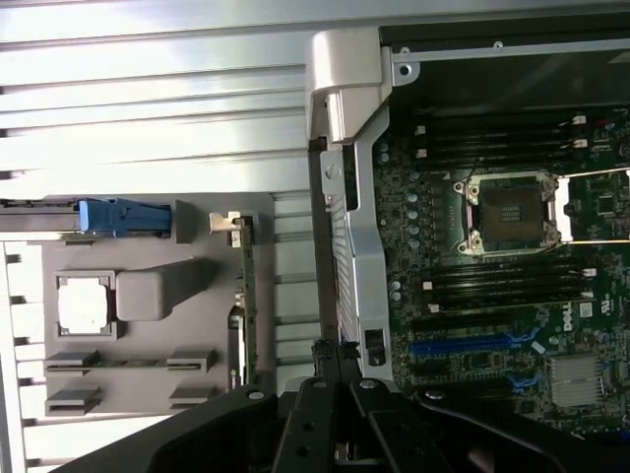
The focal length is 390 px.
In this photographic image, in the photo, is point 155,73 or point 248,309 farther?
point 155,73

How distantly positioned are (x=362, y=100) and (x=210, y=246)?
0.218 meters

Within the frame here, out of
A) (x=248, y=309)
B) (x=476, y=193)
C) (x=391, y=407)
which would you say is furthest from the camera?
(x=476, y=193)

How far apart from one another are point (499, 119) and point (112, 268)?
1.255 ft

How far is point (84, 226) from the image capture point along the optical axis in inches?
8.03

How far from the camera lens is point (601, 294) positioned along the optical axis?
35.8 cm

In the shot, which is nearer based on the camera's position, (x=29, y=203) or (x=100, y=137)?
(x=29, y=203)

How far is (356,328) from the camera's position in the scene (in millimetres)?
210

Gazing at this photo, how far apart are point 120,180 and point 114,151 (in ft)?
0.094

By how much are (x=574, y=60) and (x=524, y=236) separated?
0.168 metres

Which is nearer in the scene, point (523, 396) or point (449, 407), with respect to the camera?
point (449, 407)

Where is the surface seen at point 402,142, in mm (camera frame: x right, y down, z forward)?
(79, -89, 348)

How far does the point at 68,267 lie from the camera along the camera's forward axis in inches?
14.24

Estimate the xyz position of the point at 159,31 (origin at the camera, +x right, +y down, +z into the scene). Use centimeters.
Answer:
(-14.6, -19.9, 36.4)

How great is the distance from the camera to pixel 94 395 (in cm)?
36.1

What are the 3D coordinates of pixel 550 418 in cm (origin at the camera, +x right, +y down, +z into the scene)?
(22.3, 16.7, 36.1)

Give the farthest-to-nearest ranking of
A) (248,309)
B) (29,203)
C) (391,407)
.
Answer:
(248,309), (29,203), (391,407)

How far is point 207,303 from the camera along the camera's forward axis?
0.366 metres

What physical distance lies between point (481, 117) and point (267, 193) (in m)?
0.207

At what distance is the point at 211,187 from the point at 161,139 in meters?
0.066

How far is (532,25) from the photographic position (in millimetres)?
202

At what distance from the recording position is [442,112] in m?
0.340

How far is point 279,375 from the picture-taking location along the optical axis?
37.7 cm
